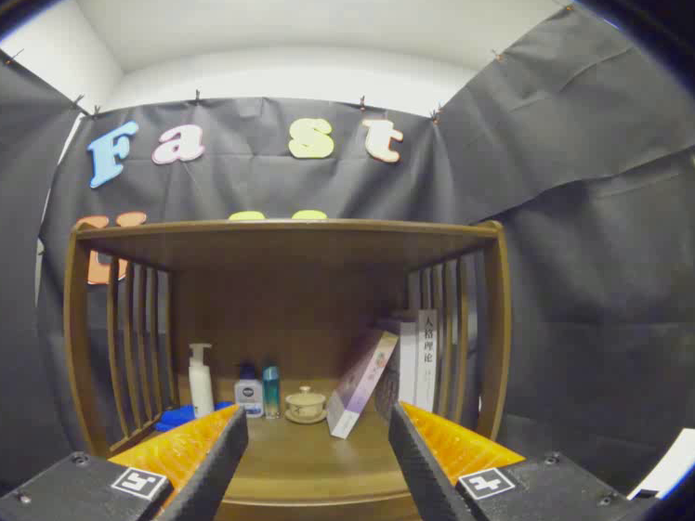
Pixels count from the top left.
Prompt: quick q: the spot at column 386, row 90 farther from cam than the wooden cabinet at column 286, row 378? Write 1 for yes and 0 for no.
Response: 1

Prompt: distance camera the spot at column 519, row 141
Roughly is fine. Use a full sentence.
Response: The spot at column 519, row 141 is at a depth of 82 cm.

Prompt: 200 cm — is the spot at column 548, row 362 closer than that to the camera? Write 1 for yes and 0 for no.
Response: 1

Prompt: I'd like the distance from the camera to the spot at column 292, row 221. Roughly is fine. Use a full sentence.
Response: The z-distance from the camera to the spot at column 292, row 221 is 30 cm.

Prompt: Give me the range from the camera to the spot at column 435, row 319. Roughly is fine. Use a full sentence.
Response: The camera's distance to the spot at column 435, row 319 comes out to 49 cm.

